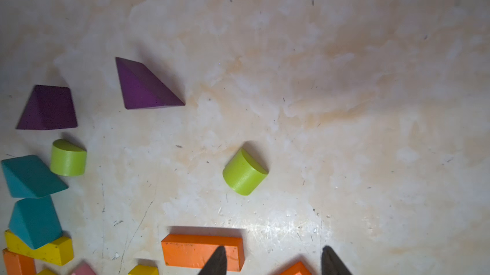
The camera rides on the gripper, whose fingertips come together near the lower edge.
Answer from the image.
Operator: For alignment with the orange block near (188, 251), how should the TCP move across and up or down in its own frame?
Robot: It's 0.087 m left and 0.095 m down in the gripper's frame.
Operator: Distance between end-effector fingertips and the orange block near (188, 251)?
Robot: About 0.150 m from the orange block near (188, 251).
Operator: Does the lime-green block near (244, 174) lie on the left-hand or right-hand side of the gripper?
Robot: My answer: left.
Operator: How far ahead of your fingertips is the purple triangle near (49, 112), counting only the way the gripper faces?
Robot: Around 0.131 m forward.
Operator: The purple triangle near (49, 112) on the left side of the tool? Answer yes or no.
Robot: yes
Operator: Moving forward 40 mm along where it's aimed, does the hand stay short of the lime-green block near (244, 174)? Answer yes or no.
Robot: yes
